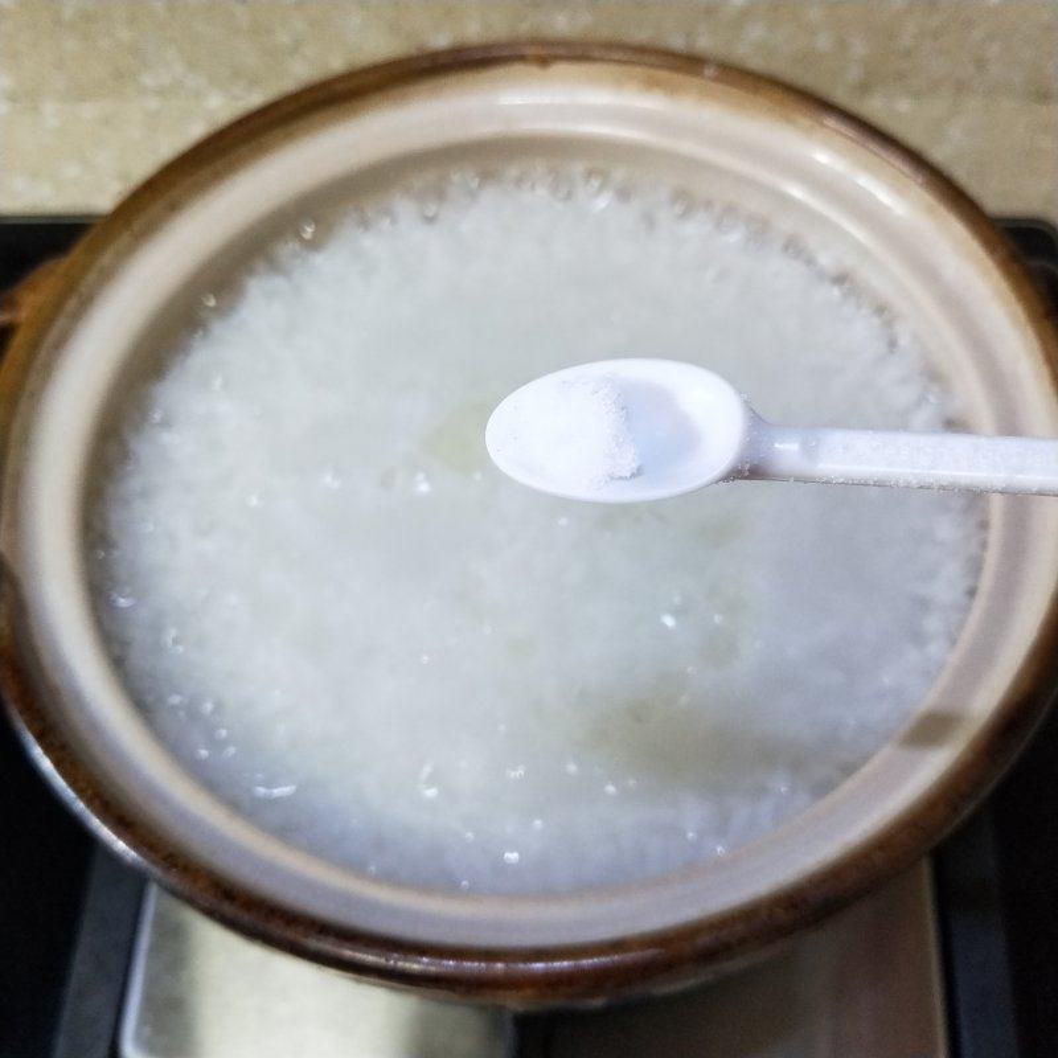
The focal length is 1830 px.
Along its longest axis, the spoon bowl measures 3.2 cm.
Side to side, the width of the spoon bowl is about 1.7 cm.
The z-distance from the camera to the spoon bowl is 22.0 cm.
